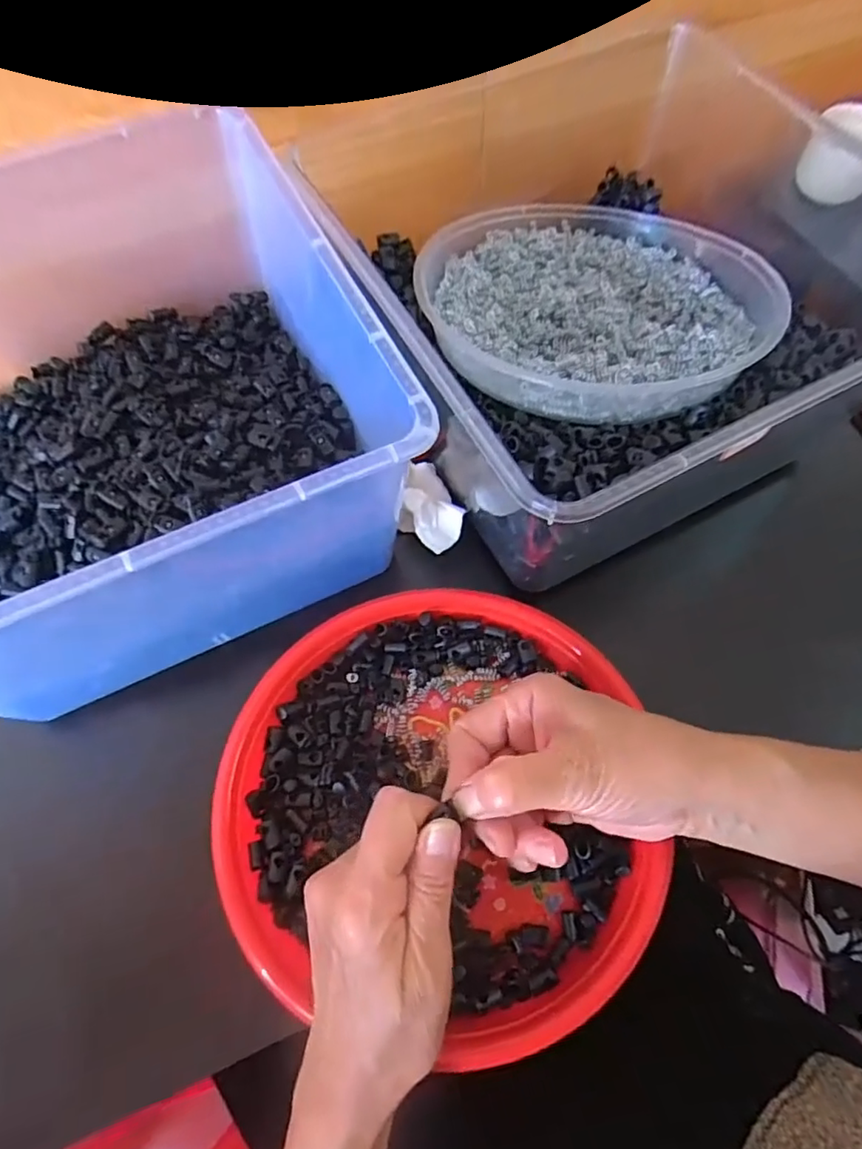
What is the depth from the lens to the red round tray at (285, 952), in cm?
33.0
